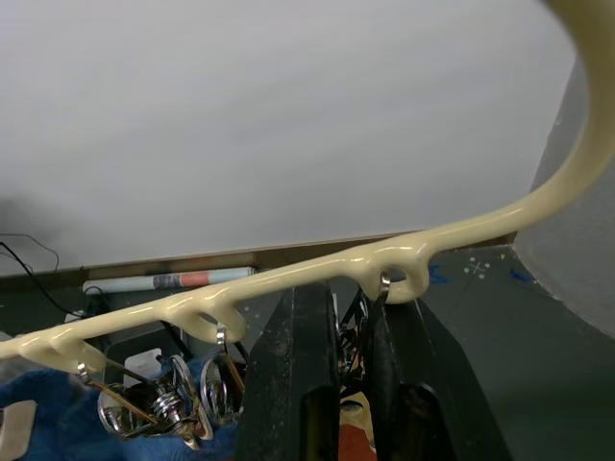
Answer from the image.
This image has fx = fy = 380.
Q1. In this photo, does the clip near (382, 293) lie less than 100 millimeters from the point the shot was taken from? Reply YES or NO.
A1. YES

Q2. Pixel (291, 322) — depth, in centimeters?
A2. Estimated at 7 centimeters.

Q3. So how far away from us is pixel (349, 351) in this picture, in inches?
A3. About 3 inches.

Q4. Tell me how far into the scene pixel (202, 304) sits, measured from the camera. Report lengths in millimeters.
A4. 79 millimeters.

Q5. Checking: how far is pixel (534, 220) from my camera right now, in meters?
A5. It's about 0.07 meters away.

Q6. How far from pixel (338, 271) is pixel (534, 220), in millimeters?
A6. That's roughly 39 millimeters.

